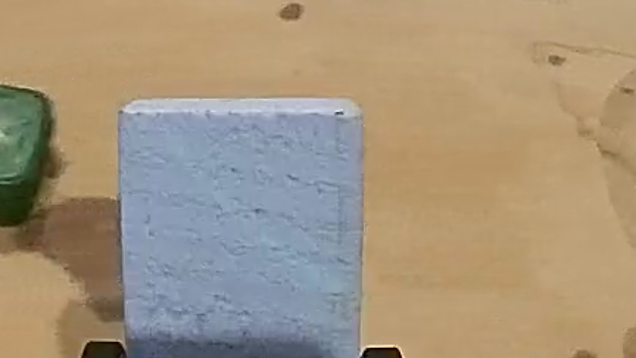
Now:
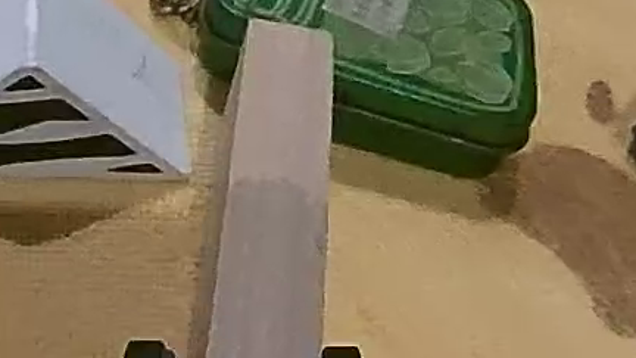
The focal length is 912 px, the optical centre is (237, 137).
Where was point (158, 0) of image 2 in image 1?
out of view
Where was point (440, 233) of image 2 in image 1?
out of view
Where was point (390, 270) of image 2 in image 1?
out of view
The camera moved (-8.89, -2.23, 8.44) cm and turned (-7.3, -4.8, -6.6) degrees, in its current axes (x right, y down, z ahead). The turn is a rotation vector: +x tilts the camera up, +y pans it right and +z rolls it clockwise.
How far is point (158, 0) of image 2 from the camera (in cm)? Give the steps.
Match in image 1: out of view, so can't triangulate
Depth ≈ 18.6 cm
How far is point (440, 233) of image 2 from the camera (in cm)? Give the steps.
Match in image 1: out of view, so can't triangulate
Depth ≈ 16.6 cm
